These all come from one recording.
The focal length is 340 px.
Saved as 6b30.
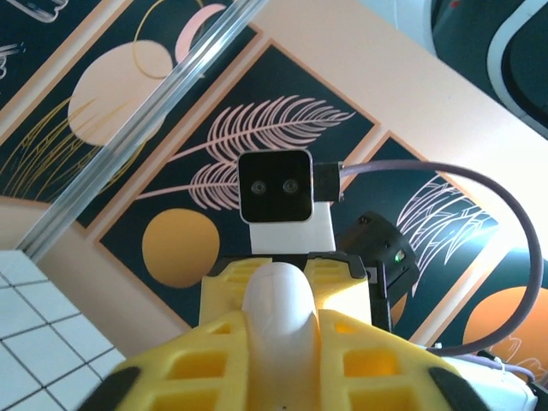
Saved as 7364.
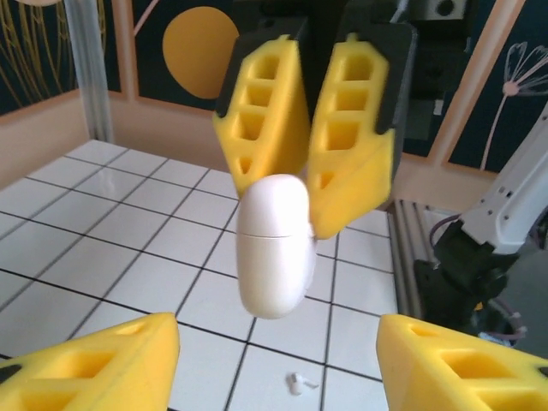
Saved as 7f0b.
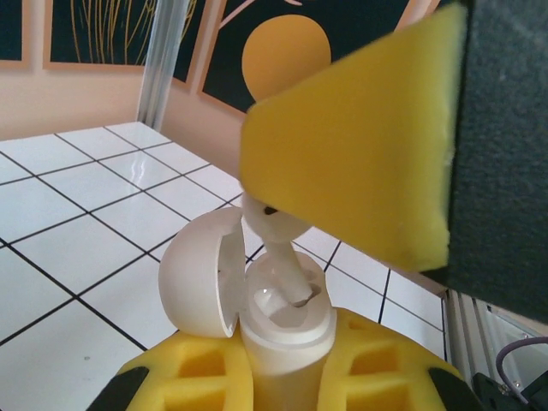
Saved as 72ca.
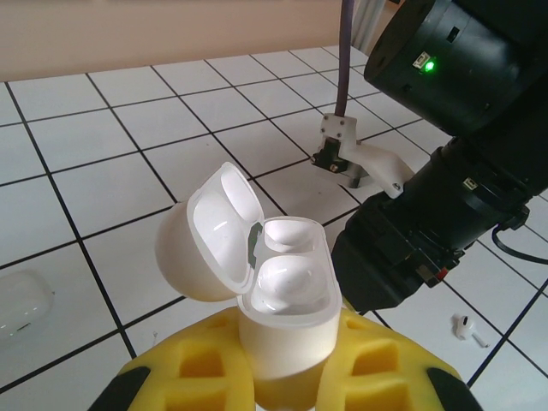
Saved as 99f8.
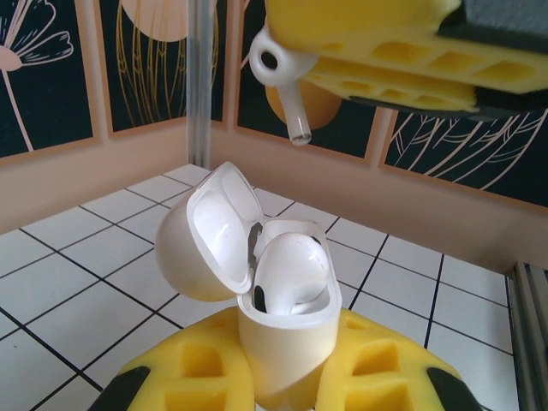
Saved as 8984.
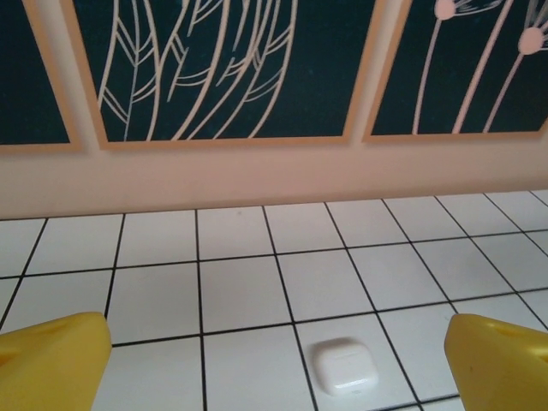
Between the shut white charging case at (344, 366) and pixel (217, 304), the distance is 15.0 centimeters.
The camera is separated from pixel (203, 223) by 47.8 centimeters.
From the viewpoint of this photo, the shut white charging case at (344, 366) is 33.4 centimeters away.
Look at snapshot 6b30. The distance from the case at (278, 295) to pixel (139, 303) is 75.1 centimeters.
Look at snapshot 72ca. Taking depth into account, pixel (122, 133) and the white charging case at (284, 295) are 41.9 centimeters apart.
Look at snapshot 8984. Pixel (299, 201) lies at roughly 54.0 centimeters from the camera.
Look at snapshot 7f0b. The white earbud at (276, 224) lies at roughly 7.3 centimeters from the camera.
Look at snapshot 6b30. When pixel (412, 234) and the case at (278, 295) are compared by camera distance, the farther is pixel (412, 234).
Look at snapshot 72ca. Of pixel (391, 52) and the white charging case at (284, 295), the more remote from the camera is pixel (391, 52).
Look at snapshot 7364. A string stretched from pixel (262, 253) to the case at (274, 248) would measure 0.4 centimeters.
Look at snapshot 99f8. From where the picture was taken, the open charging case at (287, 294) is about 6.6 centimeters away.
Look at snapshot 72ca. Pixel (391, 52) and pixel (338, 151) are 9.3 centimeters apart.
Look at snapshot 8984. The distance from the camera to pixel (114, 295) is 37.9 centimeters.
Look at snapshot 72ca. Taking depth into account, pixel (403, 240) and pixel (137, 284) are 22.3 centimeters apart.
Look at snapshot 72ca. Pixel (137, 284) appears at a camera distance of 29.5 centimeters.
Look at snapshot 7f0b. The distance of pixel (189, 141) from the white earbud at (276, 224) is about 73.2 centimeters.
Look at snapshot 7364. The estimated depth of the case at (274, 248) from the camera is 9.5 centimeters.
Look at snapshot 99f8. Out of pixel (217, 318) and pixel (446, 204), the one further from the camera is pixel (446, 204).
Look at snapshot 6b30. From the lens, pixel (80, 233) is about 77.6 centimeters away.
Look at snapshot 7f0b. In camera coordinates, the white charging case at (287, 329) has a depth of 6.6 centimeters.
